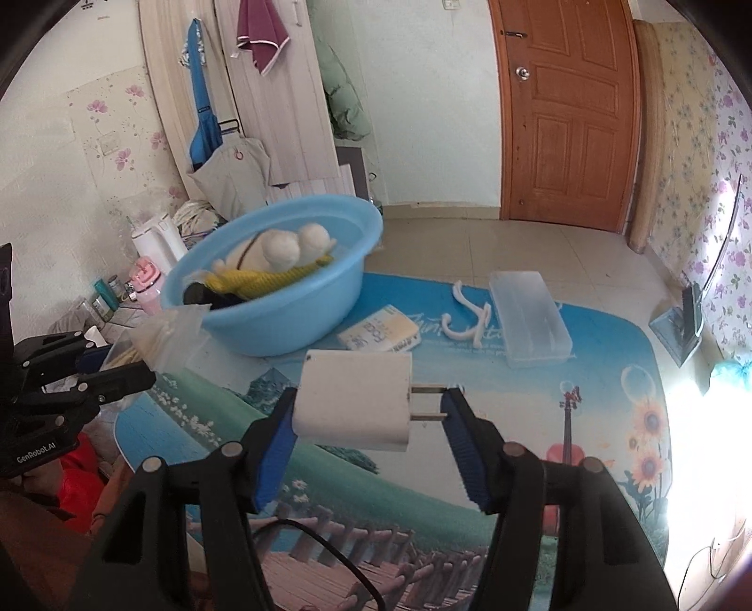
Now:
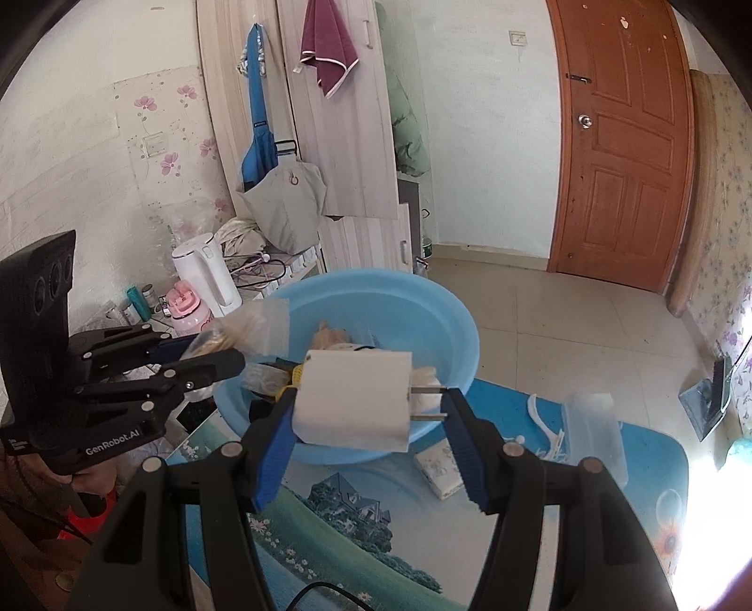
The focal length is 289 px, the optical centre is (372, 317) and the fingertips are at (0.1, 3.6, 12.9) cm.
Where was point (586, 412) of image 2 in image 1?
[512, 288]
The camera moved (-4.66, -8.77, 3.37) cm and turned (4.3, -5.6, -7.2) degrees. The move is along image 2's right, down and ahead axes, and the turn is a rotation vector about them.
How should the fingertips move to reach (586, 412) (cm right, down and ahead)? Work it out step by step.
Same point in image 1: (512, 288)
Lens distortion: too large to triangulate
Depth by eye ≈ 22.0 cm
Right of the camera ≈ 21.5 cm
Down from the camera ≈ 9.6 cm
From the fingertips = (right, down, depth) − fingertips = (21.5, 9.6, 22.0) − (0.1, 3.6, 12.9) = (21.4, 6.0, 9.1) cm
Between the fingers? no
